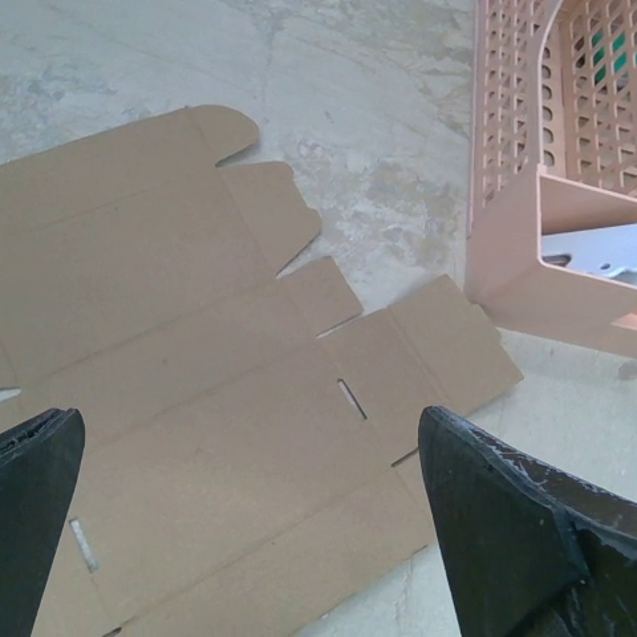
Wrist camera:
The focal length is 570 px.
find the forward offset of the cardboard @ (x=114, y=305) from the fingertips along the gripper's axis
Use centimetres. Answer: around 16.6 centimetres
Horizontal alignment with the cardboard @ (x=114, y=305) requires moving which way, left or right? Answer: left
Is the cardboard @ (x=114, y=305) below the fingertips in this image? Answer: no
